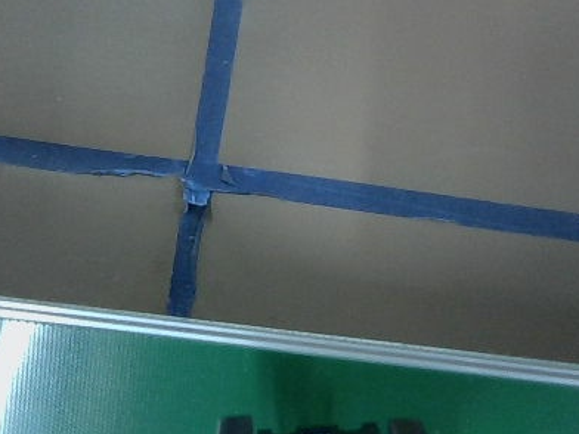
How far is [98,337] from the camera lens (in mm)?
177

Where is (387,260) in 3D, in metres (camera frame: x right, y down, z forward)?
(0.036, 0.016, 0.250)

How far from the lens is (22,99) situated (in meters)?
0.245

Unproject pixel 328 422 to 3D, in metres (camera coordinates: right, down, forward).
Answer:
(0.010, 0.054, 0.181)

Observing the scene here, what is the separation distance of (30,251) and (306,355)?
0.120 meters

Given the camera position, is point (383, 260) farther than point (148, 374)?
Yes

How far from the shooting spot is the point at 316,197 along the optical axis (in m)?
0.249

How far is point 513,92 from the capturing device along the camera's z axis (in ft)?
0.823

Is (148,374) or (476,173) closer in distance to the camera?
(148,374)

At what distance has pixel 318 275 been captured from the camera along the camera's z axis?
250 mm

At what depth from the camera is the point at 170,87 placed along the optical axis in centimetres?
24.7

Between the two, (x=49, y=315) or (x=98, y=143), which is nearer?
(x=49, y=315)

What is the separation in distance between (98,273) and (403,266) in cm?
11.1

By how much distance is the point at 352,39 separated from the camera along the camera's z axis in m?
0.249

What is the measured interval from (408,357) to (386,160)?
0.297 feet

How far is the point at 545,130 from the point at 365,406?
0.425 ft

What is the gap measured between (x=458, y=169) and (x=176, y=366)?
129 millimetres

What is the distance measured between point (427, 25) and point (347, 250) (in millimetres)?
86

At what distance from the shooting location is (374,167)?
0.820 feet

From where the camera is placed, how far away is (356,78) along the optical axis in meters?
0.249

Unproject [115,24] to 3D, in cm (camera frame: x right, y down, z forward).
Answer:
(-6.3, -7.0, 24.6)
